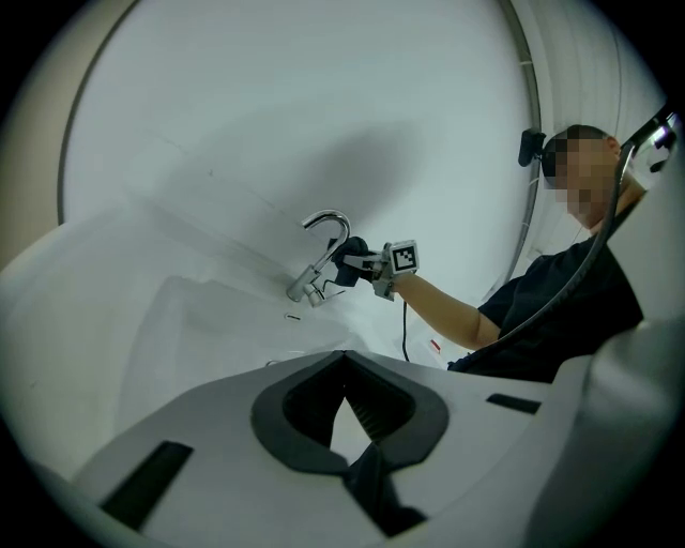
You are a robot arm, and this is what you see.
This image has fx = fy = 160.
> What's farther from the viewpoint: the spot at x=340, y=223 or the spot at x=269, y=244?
the spot at x=269, y=244
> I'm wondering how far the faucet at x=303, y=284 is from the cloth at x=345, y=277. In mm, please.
about 112 millimeters
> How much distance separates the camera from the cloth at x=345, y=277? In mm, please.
about 428 millimeters
